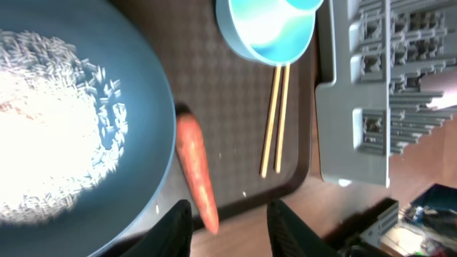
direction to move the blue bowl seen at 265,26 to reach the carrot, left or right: left
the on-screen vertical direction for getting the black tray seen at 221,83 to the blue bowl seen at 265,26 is up
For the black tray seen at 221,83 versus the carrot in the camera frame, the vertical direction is up.
